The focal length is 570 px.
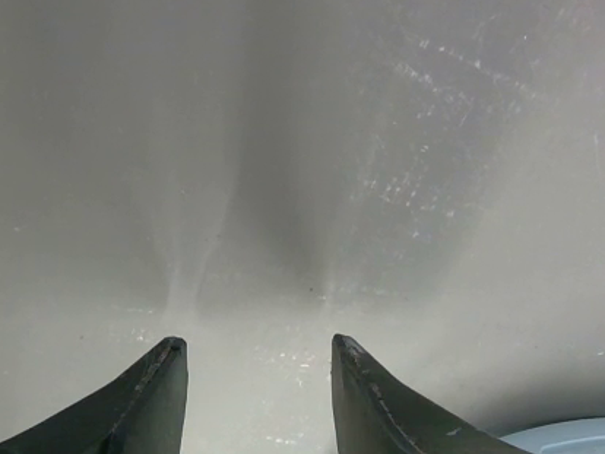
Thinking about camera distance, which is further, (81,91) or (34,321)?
(34,321)

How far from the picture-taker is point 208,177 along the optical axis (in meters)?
0.133

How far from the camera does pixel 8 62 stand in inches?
4.49

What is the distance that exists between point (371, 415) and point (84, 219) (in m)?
0.085

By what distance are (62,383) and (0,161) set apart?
8.0 cm

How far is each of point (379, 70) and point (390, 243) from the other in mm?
46

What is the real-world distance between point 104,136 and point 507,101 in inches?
3.45

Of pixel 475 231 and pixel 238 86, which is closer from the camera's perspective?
pixel 238 86

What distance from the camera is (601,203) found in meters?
0.146

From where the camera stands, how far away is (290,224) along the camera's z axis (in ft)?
0.469

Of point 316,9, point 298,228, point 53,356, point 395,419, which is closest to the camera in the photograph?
point 395,419

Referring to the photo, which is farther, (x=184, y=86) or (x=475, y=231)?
(x=475, y=231)

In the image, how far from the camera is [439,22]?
0.117 m

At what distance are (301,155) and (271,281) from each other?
0.038 m

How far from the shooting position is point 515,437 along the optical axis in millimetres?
197

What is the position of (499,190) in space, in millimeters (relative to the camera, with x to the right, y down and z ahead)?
(47, -8, 142)

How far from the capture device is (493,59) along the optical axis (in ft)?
0.401

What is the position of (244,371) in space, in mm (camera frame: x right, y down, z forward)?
(-18, 45, 175)

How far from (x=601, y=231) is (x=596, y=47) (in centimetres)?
5.0

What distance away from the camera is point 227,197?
0.137 metres

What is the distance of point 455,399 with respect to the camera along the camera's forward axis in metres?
0.189

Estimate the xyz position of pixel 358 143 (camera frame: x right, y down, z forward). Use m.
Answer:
(0.012, -0.018, 0.131)

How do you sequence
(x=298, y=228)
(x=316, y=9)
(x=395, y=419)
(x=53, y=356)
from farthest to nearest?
(x=53, y=356), (x=298, y=228), (x=316, y=9), (x=395, y=419)
